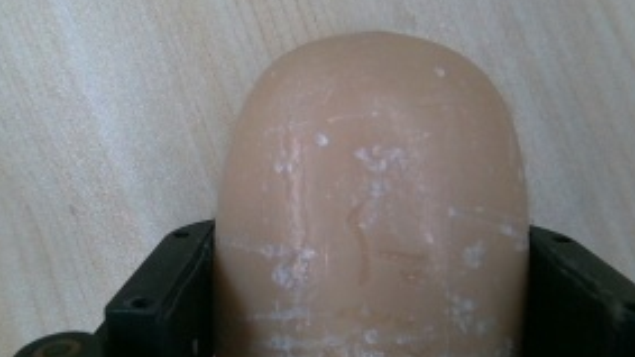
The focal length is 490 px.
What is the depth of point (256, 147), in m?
0.075
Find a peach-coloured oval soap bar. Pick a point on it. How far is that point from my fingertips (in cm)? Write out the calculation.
Where the fingertips would meet: pixel (353, 255), depth ≈ 11.2 cm
Peach-coloured oval soap bar: pixel (371, 248), depth ≈ 6.9 cm
Forward = object depth − fingertip depth = 6.9 − 11.2 = -4.3 cm
Right of the fingertips ≈ -0.1 cm
Down from the fingertips ≈ -0.4 cm
Total distance = √(forward² + right² + down²) = √((-4.3)² + (-0.1)² + (-0.4)²) = 4.3 cm
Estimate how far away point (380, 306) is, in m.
0.069
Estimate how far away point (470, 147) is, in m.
0.073
